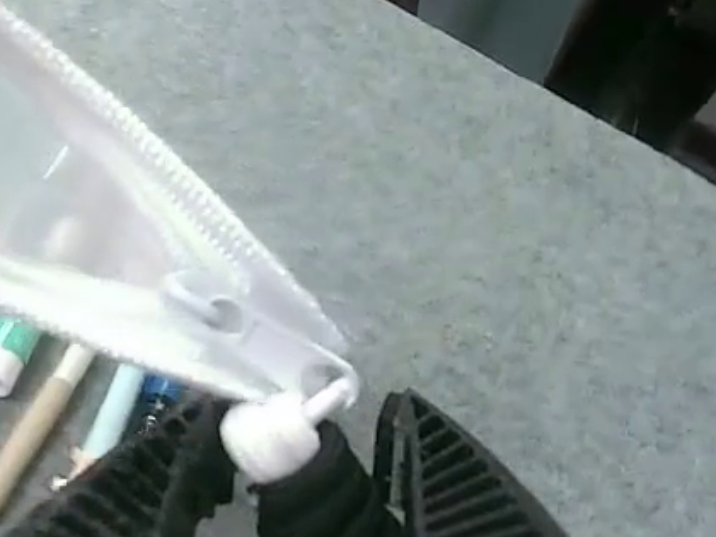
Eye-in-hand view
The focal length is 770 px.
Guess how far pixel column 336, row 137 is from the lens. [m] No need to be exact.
0.42 meters

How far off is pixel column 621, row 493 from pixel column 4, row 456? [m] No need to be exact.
0.25 meters

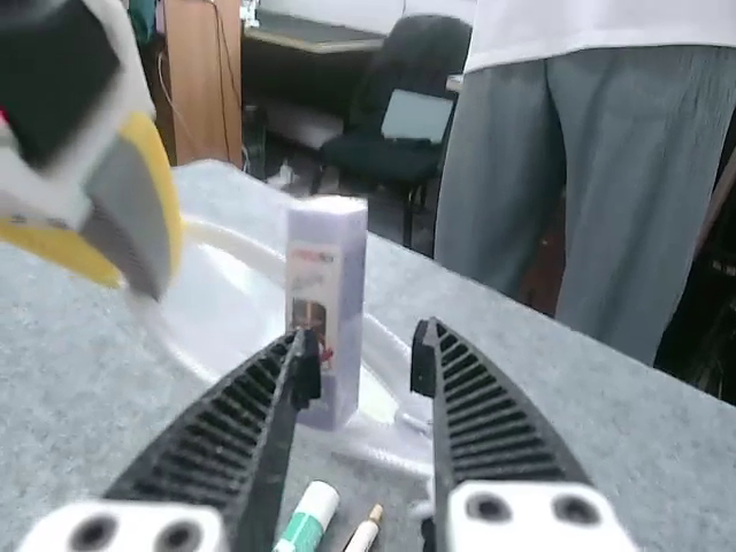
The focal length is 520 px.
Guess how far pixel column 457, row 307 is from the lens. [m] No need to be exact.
0.54 meters

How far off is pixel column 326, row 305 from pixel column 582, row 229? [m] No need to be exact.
0.64 meters

